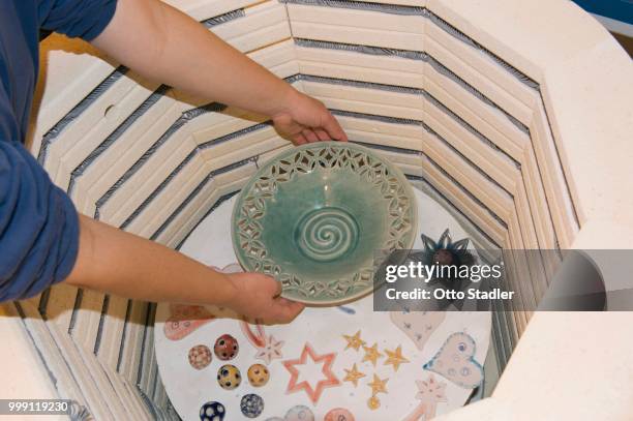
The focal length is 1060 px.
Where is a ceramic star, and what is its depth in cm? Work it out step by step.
Location: (306, 384)
Edges: (285, 392), (335, 354)
Apparent size = √((335 − 285)² + (392 − 354)²) = 63 px
Real size ≈ 10.3 cm
Distance = focal length × real size / apparent size = 1060 × 10.3 / 63 = 173.3 cm
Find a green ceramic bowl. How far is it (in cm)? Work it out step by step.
Location: (324, 220)
Edges: (235, 249), (411, 191)
Apparent size = √((411 − 235)² + (249 − 191)²) = 185 px
Real size ≈ 31.0 cm
Distance = focal length × real size / apparent size = 1060 × 31.0 / 185 = 177.6 cm
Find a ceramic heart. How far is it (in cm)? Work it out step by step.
Location: (457, 361)
Edges: (445, 342), (475, 387)
Apparent size = √((475 − 445)² + (387 − 342)²) = 54 px
Real size ≈ 8.7 cm
Distance = focal length × real size / apparent size = 1060 × 8.7 / 54 = 170.8 cm
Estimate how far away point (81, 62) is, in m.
1.599
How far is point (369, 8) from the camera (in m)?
1.642
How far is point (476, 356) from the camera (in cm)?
172.0
